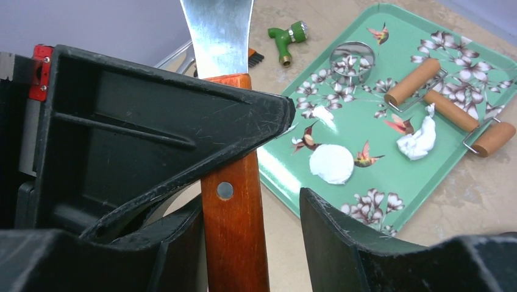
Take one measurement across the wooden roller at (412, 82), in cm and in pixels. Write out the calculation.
True size ≈ 11.3 cm
Opposite edges: (388, 102), (438, 61)
Apparent size = √((438 − 388)² + (102 − 61)²) = 65 px
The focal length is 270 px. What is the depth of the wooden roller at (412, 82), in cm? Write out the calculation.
Distance = focal length × true size ÷ apparent size = 270 × 11.3 ÷ 65 = 46.9 cm
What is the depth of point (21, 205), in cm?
9.9
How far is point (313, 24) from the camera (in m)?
0.583
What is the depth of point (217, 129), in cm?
9.5
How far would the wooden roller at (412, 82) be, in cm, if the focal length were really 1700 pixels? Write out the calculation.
Distance = focal length × true size ÷ apparent size = 1700 × 11.3 ÷ 65 = 295.5 cm
